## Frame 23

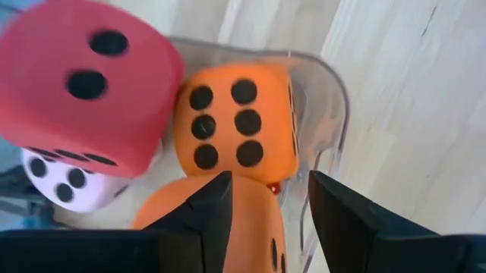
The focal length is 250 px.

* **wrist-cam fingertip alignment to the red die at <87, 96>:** 3.5 in to the left and 1.3 in up
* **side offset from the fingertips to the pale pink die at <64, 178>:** 6.4 in to the left
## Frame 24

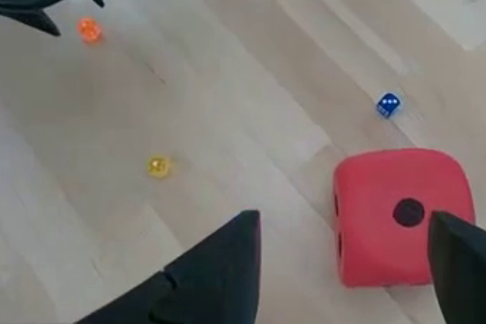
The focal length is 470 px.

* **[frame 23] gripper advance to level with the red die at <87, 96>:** 1.1 in
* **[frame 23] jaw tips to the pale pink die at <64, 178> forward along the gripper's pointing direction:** 3.3 in
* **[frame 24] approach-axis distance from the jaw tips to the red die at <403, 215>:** 5.8 in
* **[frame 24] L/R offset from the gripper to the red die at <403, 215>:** 1.8 in to the right
